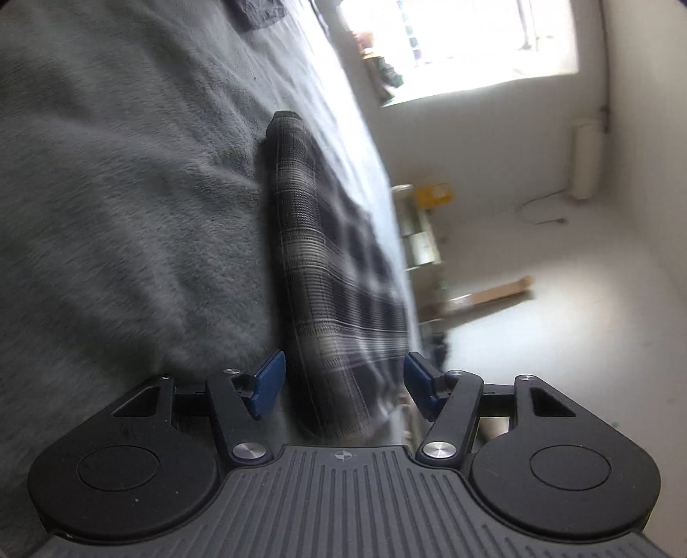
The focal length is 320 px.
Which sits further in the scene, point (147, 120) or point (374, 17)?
point (374, 17)

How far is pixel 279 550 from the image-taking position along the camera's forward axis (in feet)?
0.115

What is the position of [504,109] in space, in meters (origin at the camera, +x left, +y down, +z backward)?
(-1.187, -1.288, -1.932)

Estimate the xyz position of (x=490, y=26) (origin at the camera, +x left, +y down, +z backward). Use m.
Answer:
(-1.212, -2.144, -1.839)

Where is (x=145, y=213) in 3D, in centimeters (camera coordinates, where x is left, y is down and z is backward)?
(7.3, -2.6, -10.0)

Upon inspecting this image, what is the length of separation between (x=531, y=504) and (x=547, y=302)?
7.766ft

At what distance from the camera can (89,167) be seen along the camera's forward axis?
0.076 m

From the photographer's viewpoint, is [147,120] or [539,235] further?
[539,235]

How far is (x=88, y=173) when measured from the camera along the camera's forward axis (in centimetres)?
7.5

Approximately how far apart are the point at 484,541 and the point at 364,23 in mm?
2822

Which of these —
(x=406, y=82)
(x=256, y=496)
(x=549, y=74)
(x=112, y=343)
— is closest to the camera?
(x=256, y=496)

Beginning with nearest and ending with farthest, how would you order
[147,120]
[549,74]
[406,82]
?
[147,120] → [549,74] → [406,82]

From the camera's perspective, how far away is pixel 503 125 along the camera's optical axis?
79.79 inches

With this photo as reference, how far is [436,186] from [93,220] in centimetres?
251.5

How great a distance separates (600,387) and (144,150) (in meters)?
2.233

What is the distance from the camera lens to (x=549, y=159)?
2.233 m

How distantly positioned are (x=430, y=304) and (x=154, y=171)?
221.5cm

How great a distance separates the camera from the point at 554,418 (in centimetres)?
6.4

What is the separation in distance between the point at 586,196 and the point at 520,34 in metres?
1.584

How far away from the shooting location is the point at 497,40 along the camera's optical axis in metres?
1.927

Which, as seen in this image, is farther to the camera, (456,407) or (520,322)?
(520,322)

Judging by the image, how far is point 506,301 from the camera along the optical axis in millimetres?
2123

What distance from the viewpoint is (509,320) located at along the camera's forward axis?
2.025 m
